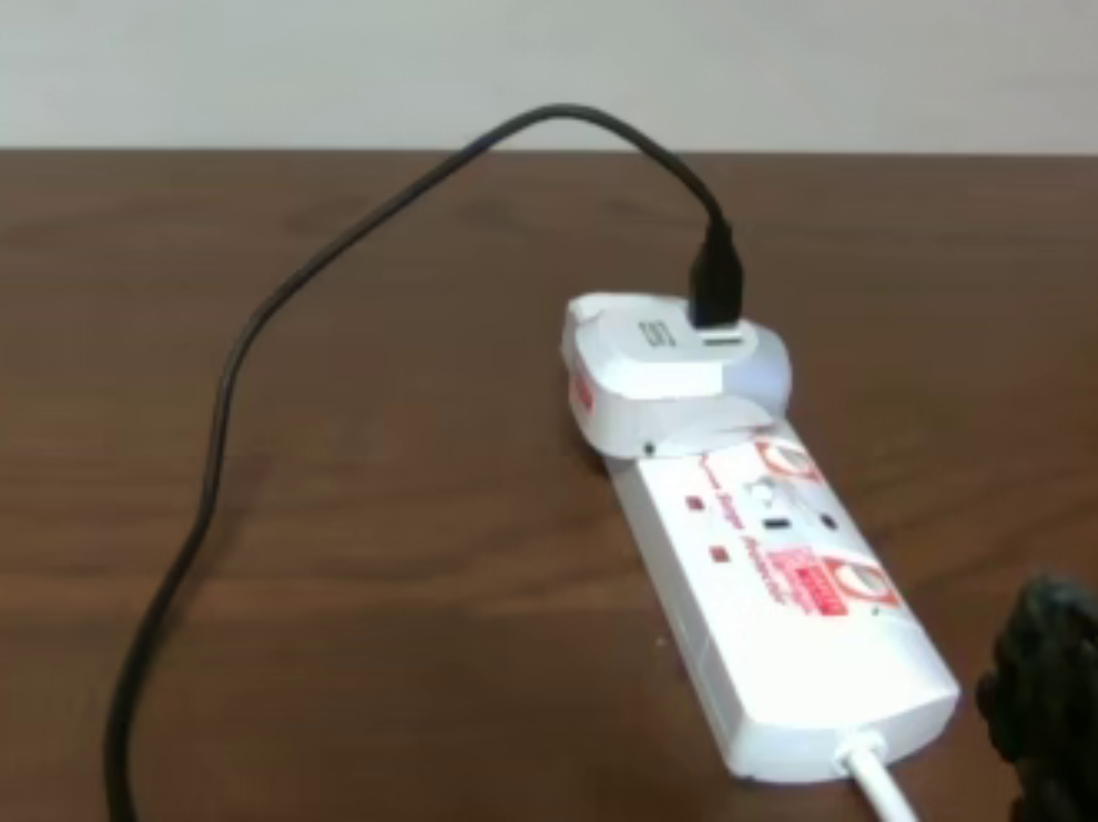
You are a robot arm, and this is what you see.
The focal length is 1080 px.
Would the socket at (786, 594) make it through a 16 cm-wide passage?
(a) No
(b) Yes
(b) Yes
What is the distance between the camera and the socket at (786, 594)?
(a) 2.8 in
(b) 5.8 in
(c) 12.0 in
(c) 12.0 in
